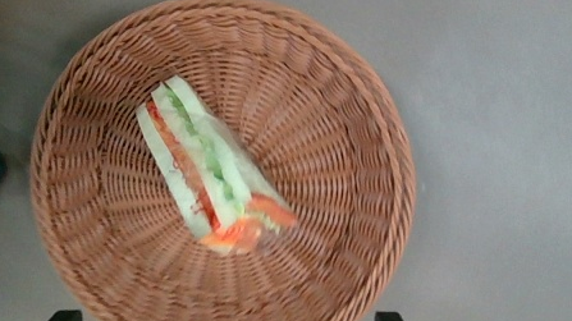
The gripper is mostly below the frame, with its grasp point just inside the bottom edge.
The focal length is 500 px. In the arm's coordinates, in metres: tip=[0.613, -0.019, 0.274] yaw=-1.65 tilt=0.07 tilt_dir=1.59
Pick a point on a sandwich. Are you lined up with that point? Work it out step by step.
Sandwich: pixel (224, 197)
Where the gripper would land: (268, 195)
Offset right in the picture ≈ -0.024 m
Offset up in the picture ≈ 0.005 m
Picture right, in the arm's axes = (cos(yaw), sin(yaw)) = (cos(-1.65), sin(-1.65)) = (-0.079, -0.997)
Picture up, in the arm's axes = (-sin(yaw), cos(yaw)) = (0.997, -0.079)
Move = offset right × picture right + offset up × picture up = -0.024 × (-0.079, -0.997) + 0.005 × (0.997, -0.079) = (0.007, 0.024) m
Target = tip + move = (0.613, -0.019) + (0.007, 0.024) = (0.620, 0.005) m
Length of the move = √(0.007² + 0.024²) = 0.025 m
Lined up (within 0.02 m)? 0.025 ≥ 0.02, so no
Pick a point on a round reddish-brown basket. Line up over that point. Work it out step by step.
Round reddish-brown basket: pixel (310, 109)
Where the gripper would land: (268, 195)
Offset right in the picture ≈ 0.029 m
Offset up in the picture ≈ 0.050 m
Picture right, in the arm's axes = (cos(yaw), sin(yaw)) = (cos(-1.65), sin(-1.65)) = (-0.079, -0.997)
Picture up, in the arm's axes = (-sin(yaw), cos(yaw)) = (0.997, -0.079)
Move = offset right × picture right + offset up × picture up = 0.029 × (-0.079, -0.997) + 0.050 × (0.997, -0.079) = (0.048, -0.033) m
Target = tip + move = (0.613, -0.019) + (0.048, -0.033) = (0.661, -0.052) m
Length of the move = √(0.048² + (-0.033)²) = 0.058 m
Lined up before moving (within 0.02 m)? 0.058 ≥ 0.02, so no
